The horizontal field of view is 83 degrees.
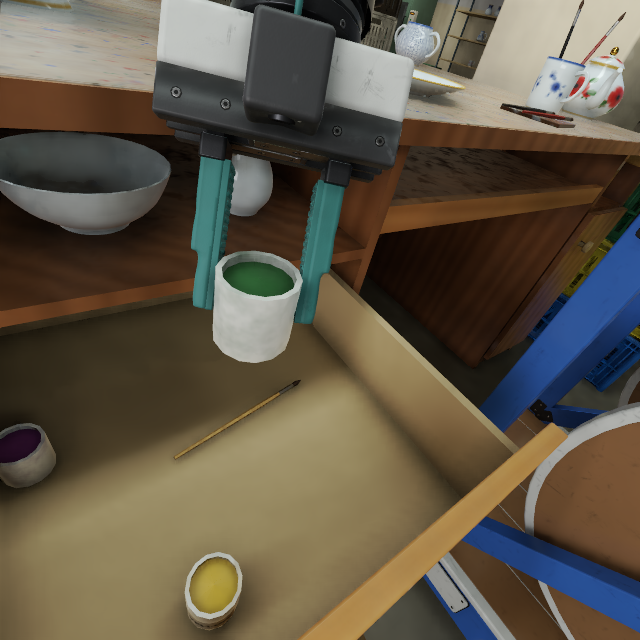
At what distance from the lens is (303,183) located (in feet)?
1.900

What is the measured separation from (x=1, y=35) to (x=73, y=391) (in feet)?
1.131

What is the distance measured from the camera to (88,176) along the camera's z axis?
43.1cm

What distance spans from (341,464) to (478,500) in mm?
191

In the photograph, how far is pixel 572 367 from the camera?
0.874 meters

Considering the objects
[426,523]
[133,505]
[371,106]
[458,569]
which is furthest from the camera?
[458,569]

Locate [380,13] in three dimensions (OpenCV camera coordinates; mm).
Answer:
(403, -2044, 2391)

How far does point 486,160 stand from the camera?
35.22 inches

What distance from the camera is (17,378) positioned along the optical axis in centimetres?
42.8

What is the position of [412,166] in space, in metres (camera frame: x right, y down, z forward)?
(0.181, -0.301, 0.703)

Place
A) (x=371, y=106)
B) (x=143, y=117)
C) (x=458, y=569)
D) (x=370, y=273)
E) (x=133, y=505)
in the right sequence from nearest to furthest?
(x=371, y=106)
(x=143, y=117)
(x=133, y=505)
(x=458, y=569)
(x=370, y=273)

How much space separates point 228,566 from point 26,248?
34.8 cm

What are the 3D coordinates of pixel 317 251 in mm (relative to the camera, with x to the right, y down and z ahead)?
(-1, -36, 186)

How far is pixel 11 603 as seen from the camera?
0.284 m

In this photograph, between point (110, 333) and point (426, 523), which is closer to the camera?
point (426, 523)

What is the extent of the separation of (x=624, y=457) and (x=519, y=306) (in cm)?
76.4

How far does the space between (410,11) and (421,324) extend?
868.6 centimetres

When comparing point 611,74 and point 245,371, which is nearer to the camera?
point 245,371

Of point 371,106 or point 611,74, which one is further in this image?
point 611,74

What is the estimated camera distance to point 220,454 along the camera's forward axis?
411 millimetres

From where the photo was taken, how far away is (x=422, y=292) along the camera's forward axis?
140.9 centimetres

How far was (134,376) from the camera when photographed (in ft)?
1.524

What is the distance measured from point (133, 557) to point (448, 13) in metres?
10.001
